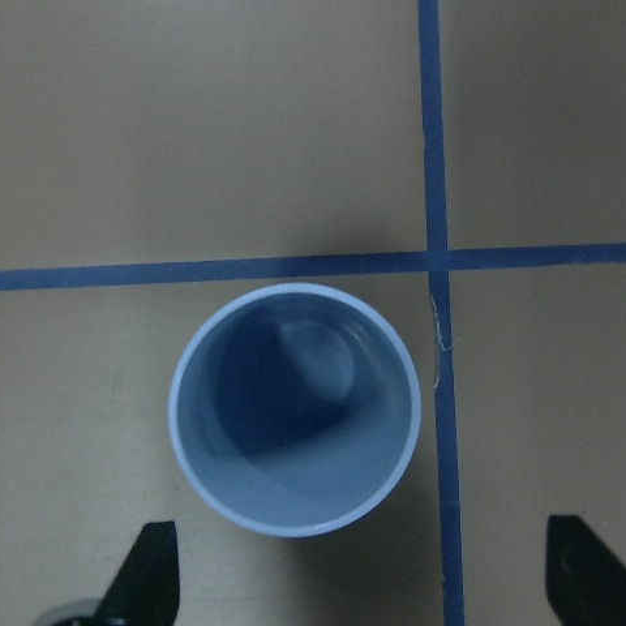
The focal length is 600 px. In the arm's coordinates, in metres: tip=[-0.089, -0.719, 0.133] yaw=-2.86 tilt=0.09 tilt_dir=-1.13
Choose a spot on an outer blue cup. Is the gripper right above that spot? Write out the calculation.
Outer blue cup: at (295, 398)
Going straight down, the gripper lands at: (353, 506)
Offset right in the picture ≈ -0.022 m
Offset up in the picture ≈ 0.016 m
Picture right, in the arm's axes = (cos(yaw), sin(yaw)) = (cos(-2.86), sin(-2.86)) = (-0.961, -0.278)
Picture up, in the arm's axes = (-sin(yaw), cos(yaw)) = (0.278, -0.961)
Move = offset right × picture right + offset up × picture up = -0.022 × (-0.961, -0.278) + 0.016 × (0.278, -0.961) = (0.026, -0.009) m
Goal = tip + move = (-0.089, -0.719) + (0.026, -0.009) = (-0.063, -0.728) m
Length of the move = √(0.026² + (-0.009)²) = 0.028 m
Lined up (within 0.02 m)? 0.028 ≥ 0.02, so no
